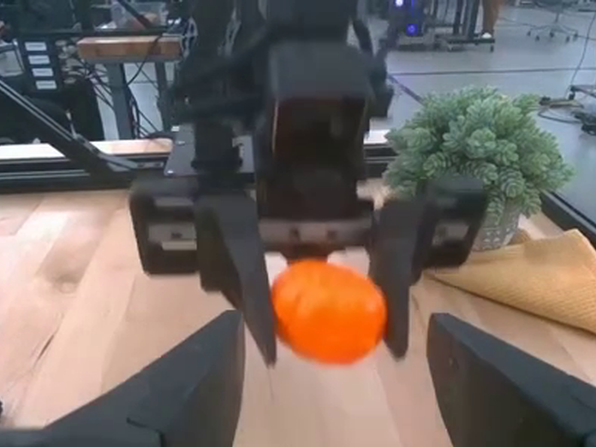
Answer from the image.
distance from camera to the pumpkin located at <327, 297> (cm) ... 20.0
